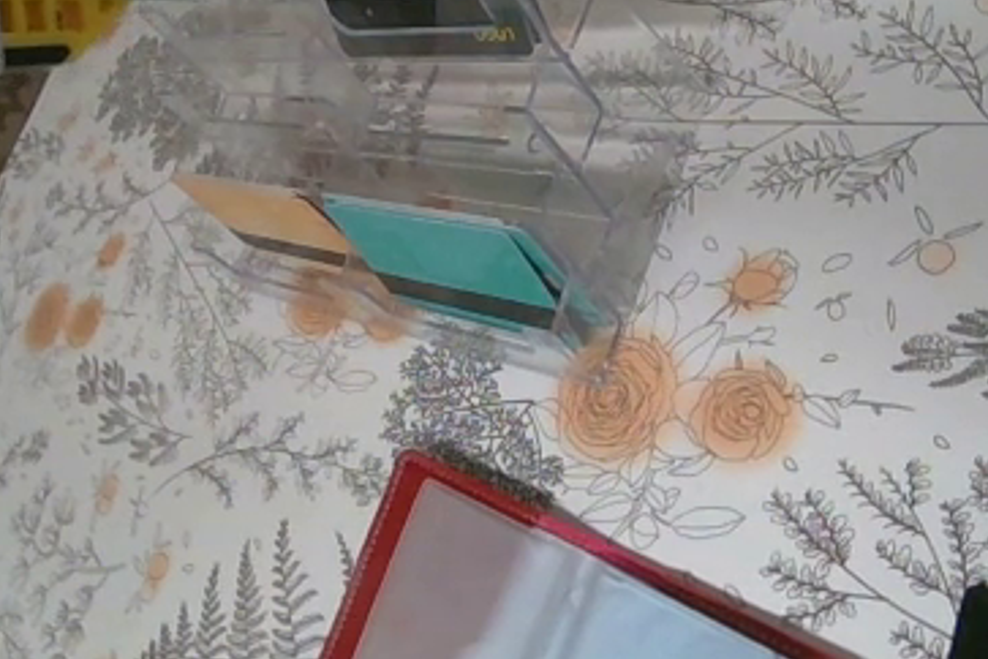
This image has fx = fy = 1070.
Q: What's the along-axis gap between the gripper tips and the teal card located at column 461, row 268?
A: 22 cm
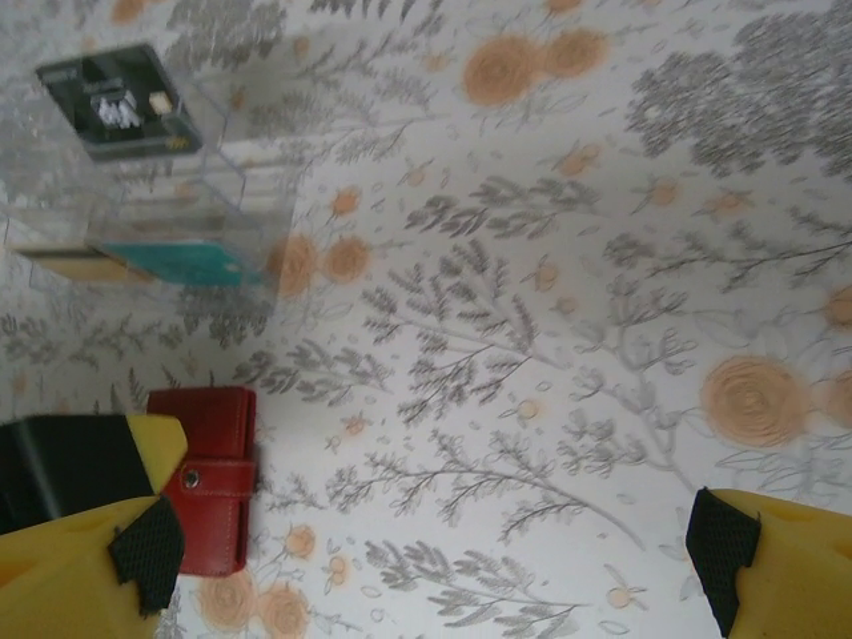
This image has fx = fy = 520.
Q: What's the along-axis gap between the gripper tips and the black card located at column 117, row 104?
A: 23 cm
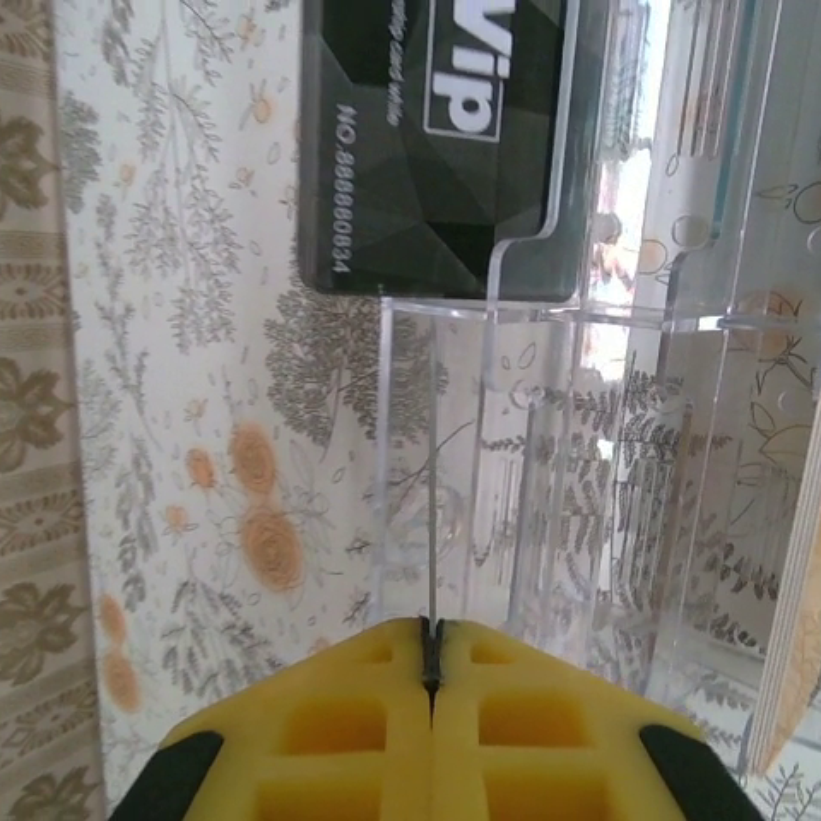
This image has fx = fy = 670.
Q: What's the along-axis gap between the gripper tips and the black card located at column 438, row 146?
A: 5 cm
